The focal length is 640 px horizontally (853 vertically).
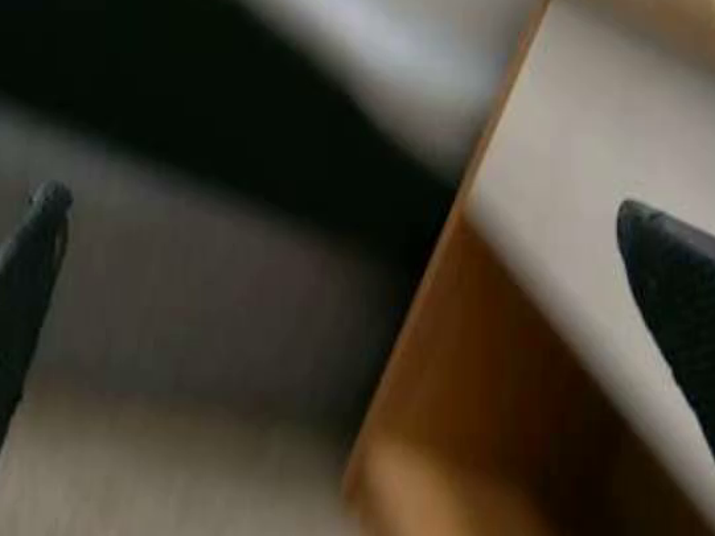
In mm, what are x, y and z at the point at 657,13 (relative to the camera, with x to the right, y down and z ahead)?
(182, -117, 404)

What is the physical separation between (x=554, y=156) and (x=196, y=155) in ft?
0.956

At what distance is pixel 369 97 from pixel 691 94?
0.246m

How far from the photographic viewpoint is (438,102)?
0.546 metres

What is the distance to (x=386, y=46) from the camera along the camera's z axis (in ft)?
1.665

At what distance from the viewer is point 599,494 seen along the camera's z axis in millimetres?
735

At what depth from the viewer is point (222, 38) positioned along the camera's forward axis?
50.3cm

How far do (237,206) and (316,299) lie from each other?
115 mm

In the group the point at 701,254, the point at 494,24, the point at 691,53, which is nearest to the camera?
the point at 701,254

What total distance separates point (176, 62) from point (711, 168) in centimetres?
37.5

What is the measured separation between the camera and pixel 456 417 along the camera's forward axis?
663mm

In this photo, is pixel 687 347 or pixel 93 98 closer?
pixel 687 347

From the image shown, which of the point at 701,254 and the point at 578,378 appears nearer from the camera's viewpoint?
the point at 701,254

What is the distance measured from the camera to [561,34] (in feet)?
1.573

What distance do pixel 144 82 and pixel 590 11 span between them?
0.338 meters

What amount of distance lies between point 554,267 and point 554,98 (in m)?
0.095

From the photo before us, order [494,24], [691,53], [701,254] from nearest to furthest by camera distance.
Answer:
[701,254] < [691,53] < [494,24]

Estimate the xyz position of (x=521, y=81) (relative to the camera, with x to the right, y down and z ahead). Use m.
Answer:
(0.127, -0.111, 0.515)

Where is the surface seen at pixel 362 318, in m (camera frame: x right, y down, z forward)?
(0.004, 0.039, 0.671)

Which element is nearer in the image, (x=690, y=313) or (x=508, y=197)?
(x=690, y=313)

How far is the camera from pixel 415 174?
596mm

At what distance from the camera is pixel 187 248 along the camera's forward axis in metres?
0.586

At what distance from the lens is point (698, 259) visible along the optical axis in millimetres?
105
